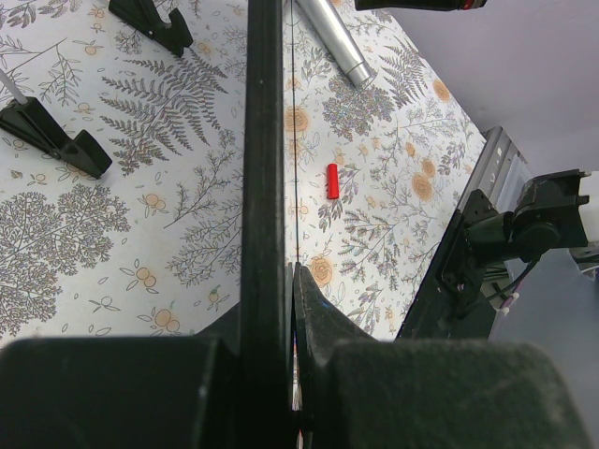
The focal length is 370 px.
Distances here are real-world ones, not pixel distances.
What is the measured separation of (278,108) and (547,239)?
1.453ft

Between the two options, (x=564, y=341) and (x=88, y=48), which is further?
(x=564, y=341)

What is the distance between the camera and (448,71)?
0.660m

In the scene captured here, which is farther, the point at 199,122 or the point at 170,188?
the point at 199,122

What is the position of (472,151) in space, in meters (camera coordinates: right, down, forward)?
(0.298, -0.127, 0.603)

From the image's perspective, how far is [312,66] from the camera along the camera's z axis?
45.1cm

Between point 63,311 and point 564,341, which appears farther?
point 564,341

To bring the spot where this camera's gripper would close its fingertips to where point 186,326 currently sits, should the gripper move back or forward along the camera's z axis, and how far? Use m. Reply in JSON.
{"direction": "forward", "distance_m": 0.133}

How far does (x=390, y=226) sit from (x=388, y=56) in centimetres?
28.2

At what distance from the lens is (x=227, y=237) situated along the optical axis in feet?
1.062

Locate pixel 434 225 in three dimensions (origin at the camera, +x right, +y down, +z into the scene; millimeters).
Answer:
(190, -3, 488)

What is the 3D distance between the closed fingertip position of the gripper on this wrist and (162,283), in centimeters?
16.8

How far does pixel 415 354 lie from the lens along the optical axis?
3.3 cm

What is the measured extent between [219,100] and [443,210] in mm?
334

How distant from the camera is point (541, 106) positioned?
620 millimetres

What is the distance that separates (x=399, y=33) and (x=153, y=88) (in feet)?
1.445

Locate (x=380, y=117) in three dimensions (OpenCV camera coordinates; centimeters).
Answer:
(11.9, -14.9, 49.4)

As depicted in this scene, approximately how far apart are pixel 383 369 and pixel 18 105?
28.8 centimetres

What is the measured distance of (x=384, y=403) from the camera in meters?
0.030

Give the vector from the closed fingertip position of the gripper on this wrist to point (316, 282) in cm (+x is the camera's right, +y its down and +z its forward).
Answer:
(2.6, 3.5, 21.1)

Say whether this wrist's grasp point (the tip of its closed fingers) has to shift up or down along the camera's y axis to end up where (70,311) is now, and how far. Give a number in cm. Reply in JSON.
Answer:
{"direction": "down", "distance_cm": 3.8}

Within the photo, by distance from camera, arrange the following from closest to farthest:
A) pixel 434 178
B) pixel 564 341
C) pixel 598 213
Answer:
pixel 598 213 < pixel 434 178 < pixel 564 341

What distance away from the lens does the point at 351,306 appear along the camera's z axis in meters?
0.374

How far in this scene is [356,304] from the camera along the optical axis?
1.239ft

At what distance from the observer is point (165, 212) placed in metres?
0.300

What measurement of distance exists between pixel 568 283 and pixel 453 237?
0.325m

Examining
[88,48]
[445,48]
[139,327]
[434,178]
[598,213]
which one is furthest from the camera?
[445,48]
